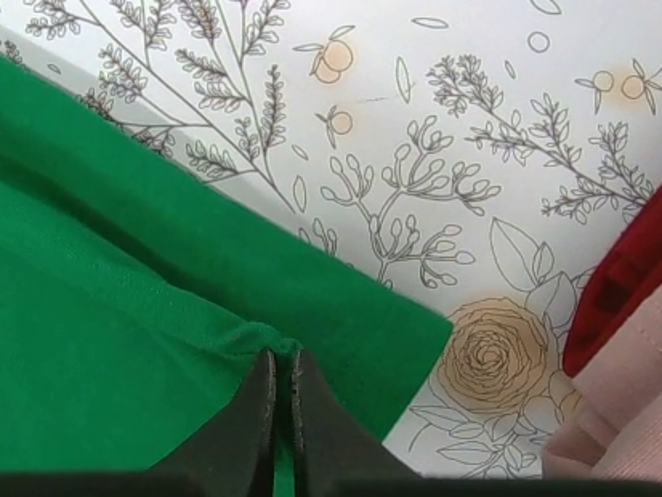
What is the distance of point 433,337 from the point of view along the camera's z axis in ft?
0.643

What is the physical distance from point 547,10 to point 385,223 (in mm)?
80

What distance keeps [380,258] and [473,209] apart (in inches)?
1.30

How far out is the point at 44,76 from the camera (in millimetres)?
204

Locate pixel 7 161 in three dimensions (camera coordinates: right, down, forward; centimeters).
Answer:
(-10.3, -2.8, 19.4)

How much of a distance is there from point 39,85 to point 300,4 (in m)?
0.086

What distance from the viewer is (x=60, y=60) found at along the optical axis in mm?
203

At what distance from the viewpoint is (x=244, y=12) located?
0.657 ft

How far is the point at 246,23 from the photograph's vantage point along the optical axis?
0.658 ft

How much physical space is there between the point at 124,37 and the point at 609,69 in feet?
0.497

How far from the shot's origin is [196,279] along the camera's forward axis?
0.623 ft

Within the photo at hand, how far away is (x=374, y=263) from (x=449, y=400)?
52mm

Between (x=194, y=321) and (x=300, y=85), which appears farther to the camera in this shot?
(x=300, y=85)

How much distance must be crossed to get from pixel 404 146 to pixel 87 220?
4.02 inches

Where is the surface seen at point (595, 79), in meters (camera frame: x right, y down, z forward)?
(0.080, -0.051, 0.198)

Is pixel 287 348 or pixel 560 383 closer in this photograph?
pixel 287 348

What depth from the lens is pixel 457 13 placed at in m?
0.198

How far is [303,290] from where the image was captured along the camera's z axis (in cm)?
19.0

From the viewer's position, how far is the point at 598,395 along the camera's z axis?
0.486 feet

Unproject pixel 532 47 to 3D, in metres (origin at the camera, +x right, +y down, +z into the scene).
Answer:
(0.061, -0.061, 0.198)

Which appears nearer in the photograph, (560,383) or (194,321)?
(194,321)
